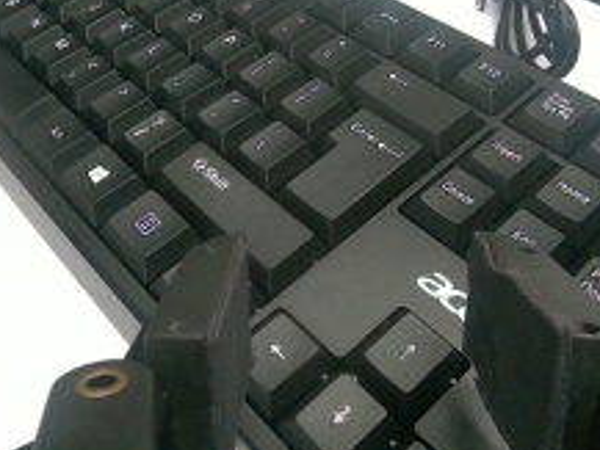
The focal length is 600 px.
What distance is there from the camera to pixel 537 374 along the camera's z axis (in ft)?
0.242

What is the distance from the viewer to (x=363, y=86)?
16.8cm

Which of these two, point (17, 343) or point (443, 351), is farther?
point (17, 343)

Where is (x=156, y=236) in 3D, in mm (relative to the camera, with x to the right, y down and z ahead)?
(-35, 3, 145)

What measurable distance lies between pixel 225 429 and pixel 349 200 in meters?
0.078

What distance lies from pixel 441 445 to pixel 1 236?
0.136 m

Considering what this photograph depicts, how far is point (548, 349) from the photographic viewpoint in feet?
0.233

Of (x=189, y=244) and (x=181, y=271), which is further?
(x=189, y=244)

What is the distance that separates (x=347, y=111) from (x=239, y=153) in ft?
0.106

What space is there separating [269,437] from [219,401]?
0.046 m

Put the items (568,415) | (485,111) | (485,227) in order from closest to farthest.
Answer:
(568,415) < (485,227) < (485,111)

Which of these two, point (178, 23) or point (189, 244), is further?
point (178, 23)

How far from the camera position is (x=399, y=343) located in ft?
0.400

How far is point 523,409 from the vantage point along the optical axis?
78mm

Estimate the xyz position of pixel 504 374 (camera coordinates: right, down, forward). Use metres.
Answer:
(0.029, 0.021, 0.083)

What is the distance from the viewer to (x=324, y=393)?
11.7 cm

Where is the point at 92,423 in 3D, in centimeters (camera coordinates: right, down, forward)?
(-2.2, 2.1, 6.2)

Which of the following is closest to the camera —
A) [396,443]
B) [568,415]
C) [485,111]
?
[568,415]

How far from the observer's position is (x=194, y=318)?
0.076 metres

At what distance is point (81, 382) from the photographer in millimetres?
69

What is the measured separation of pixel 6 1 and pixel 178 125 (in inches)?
4.06

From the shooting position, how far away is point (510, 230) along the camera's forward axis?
136 millimetres
